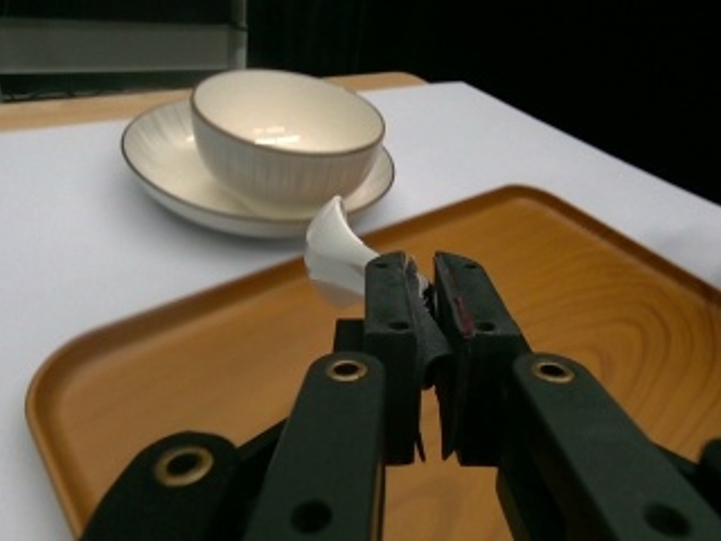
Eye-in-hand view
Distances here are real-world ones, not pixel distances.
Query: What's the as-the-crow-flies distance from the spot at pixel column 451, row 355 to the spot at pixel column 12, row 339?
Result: 26.4 cm
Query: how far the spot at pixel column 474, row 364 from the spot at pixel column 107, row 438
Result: 20.3 cm
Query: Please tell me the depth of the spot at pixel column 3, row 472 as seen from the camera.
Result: 20.5 cm
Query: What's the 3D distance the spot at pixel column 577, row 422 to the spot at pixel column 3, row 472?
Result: 23.6 cm
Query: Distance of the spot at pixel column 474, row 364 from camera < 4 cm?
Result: no
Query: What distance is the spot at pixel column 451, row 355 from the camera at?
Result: 8.5 cm
